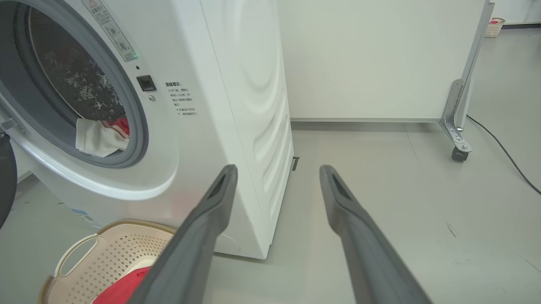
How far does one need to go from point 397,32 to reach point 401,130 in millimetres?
424

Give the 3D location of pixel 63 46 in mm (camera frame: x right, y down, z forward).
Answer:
(-430, -219, 424)

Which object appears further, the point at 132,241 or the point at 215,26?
the point at 132,241

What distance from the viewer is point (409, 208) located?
638mm

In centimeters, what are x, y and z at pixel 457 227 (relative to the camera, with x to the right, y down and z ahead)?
(52.1, 21.0, 56.2)

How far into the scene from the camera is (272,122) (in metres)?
0.59

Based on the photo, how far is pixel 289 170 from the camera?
2.768 feet

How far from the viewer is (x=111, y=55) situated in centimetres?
29.5

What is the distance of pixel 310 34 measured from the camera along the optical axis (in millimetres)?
815

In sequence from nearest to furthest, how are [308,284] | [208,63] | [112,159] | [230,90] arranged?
[208,63], [230,90], [112,159], [308,284]

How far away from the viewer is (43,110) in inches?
17.47

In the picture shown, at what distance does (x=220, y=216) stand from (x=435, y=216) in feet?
2.44

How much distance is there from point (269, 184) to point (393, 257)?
496mm

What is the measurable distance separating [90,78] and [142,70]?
0.29 meters

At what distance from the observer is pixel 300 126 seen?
1.15 metres

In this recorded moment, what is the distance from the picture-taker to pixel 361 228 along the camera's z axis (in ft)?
0.23

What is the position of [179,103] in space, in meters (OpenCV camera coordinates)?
(-0.127, -0.067, 0.290)

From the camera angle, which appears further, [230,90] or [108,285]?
[108,285]

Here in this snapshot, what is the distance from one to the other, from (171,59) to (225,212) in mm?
240

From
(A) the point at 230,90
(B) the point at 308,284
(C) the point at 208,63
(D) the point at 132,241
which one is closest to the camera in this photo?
(C) the point at 208,63

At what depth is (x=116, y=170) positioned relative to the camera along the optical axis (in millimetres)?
462

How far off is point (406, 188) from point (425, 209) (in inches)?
3.79
